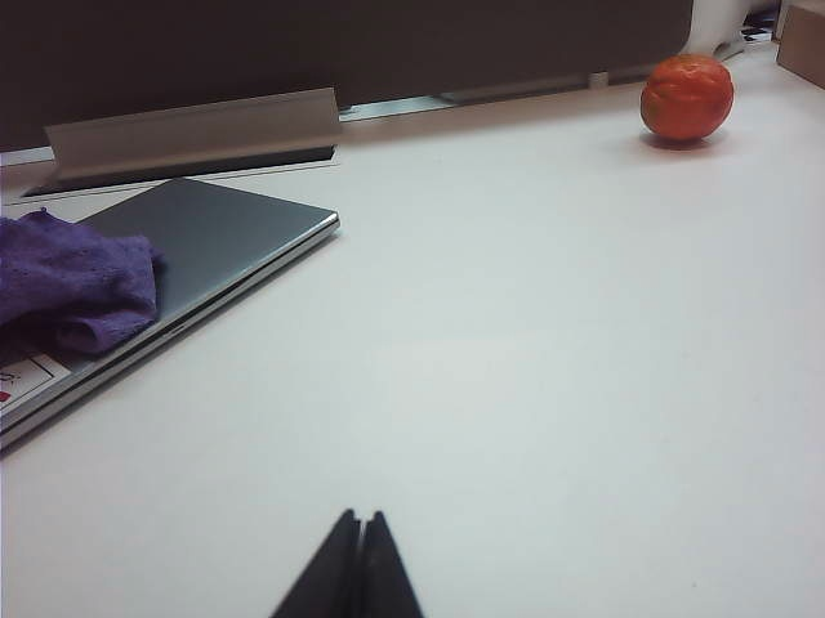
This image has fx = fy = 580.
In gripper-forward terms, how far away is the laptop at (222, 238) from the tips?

14.4 inches forward.

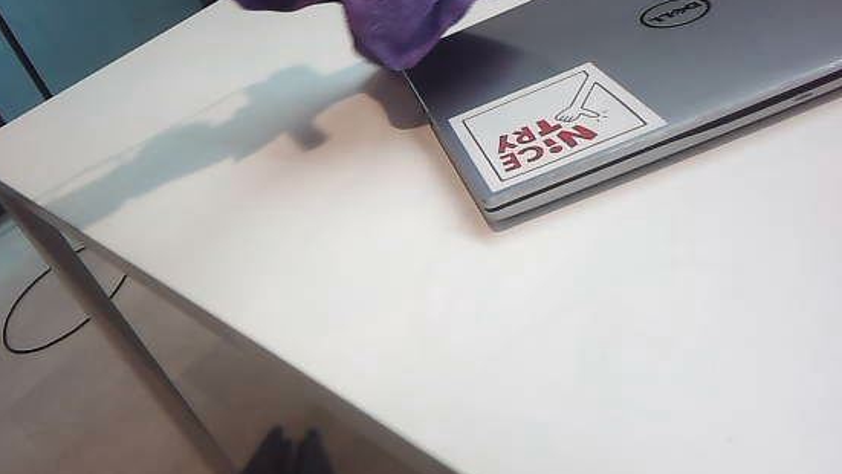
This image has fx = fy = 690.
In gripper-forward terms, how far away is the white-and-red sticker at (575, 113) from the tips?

11.3 inches forward.

